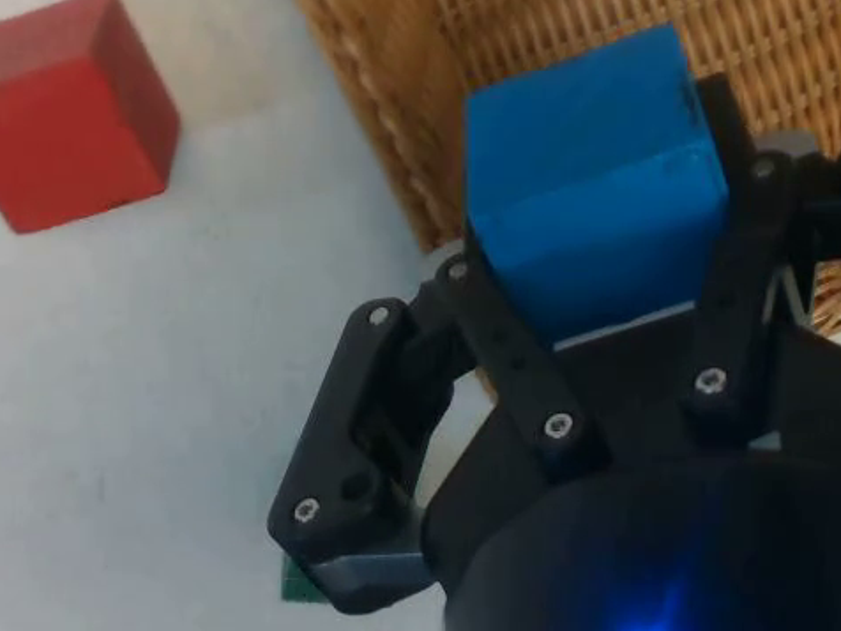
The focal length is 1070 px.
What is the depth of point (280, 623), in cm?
54.9
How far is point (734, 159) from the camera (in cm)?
17.9
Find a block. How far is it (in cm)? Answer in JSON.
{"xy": [53, 103], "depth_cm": 30.8}
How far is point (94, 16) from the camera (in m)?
0.321
